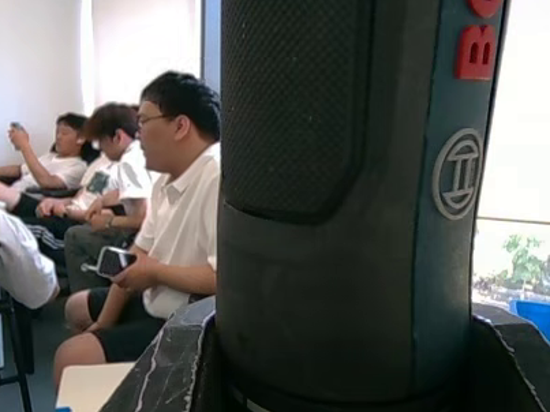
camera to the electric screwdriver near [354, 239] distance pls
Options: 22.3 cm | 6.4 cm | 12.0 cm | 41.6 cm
6.4 cm

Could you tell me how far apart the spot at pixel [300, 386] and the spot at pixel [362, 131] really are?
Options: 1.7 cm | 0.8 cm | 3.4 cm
3.4 cm

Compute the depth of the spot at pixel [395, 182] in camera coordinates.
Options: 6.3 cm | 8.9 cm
6.3 cm

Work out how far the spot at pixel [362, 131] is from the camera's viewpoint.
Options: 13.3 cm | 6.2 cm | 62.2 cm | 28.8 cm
6.2 cm

